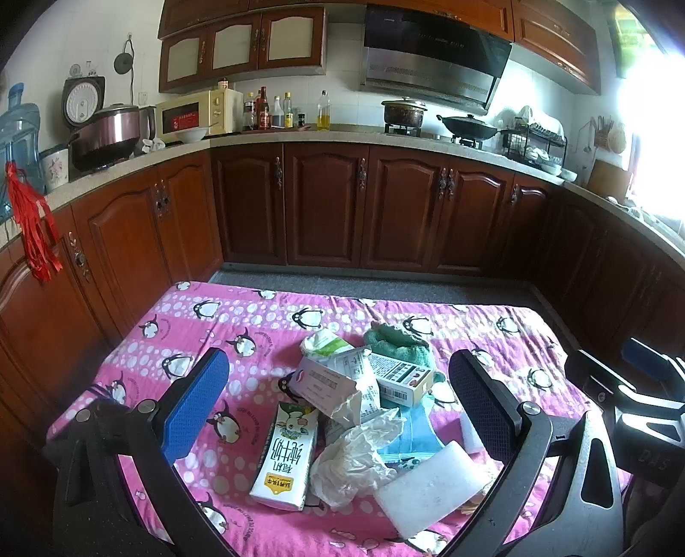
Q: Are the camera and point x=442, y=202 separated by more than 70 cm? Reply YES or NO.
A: YES.
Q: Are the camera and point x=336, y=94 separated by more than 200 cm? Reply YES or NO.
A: NO.
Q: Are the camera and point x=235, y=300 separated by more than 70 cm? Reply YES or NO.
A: NO.
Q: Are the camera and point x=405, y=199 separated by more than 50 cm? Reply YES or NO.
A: YES.
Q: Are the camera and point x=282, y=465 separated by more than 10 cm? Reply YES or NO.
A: YES.
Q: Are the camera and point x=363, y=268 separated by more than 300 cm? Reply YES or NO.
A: NO.
